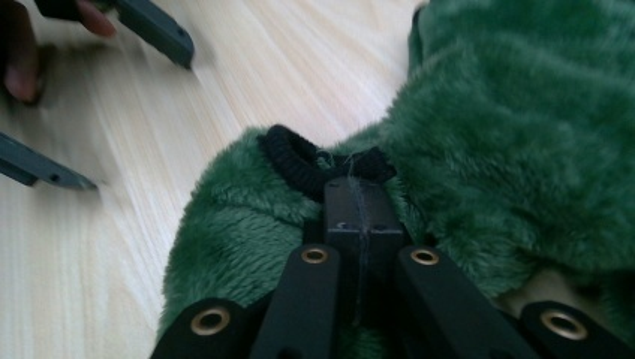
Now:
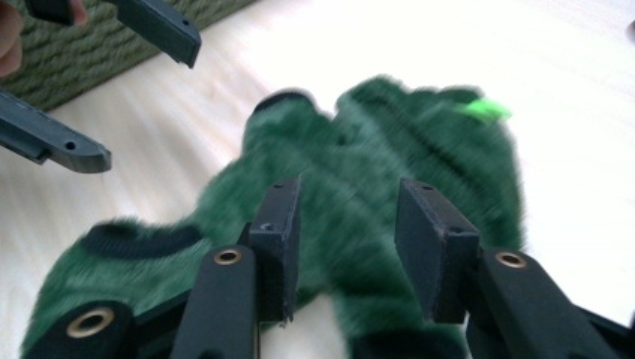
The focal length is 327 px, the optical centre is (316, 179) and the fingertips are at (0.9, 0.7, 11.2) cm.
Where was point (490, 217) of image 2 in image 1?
out of view
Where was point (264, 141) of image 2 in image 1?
[470, 35]
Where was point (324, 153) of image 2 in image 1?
[588, 50]
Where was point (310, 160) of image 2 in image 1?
[567, 60]
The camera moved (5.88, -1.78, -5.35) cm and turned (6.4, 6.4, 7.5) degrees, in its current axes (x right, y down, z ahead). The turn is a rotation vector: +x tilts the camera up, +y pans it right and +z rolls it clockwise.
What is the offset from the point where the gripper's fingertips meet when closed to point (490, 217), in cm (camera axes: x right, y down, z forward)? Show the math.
Match in image 1: out of view, so can't triangulate
Estimated depth ≈ 15.5 cm
Right of the camera = (x - centre x) * depth / focal length = (490 - 316) * 15.5 / 327 = 8.2 cm
Down from the camera = (y - centre y) * depth / focal length = (217 - 179) * 15.5 / 327 = 1.8 cm
From the fingertips = (right, down, depth) - fingertips = (8.2, 1.8, 15.5) - (0.9, 0.7, 11.2) = (7.3, 1.1, 4.3) cm
Between the fingers? no
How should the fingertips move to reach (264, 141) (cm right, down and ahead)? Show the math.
Match in image 1: (470, 35)
Lens distortion: small
Without the rotation = (470, 35) rotated by (-6.4, -6.4, -7.5) degrees = (406, 67)
Shift in x = 406 - 264 = 142 px
Pixels from centre = 406 - 316 = 90 px
Depth = (focal length * move right - pixels from centre * move ahead) / shift = (327 * 5.88 - 90 * (-5.35)) / 142 = (1922.76 - (-481.5)) / 142 = 2404.26 / 142 = 16.9 cm
Right of the camera = (x - centre x) * depth / focal length = (264 - 316) * 16.9 / 327 = -2.7 cm
Down from the camera = (y - centre y) * depth / focal length = (141 - 179) * 16.9 / 327 = -2.0 cm
From the fingertips = (right, down, depth) - fingertips = (-2.7, -2.0, 16.9) - (0.9, 0.7, 11.2) = (-3.6, -2.7, 5.7) cm
Between the fingers? no
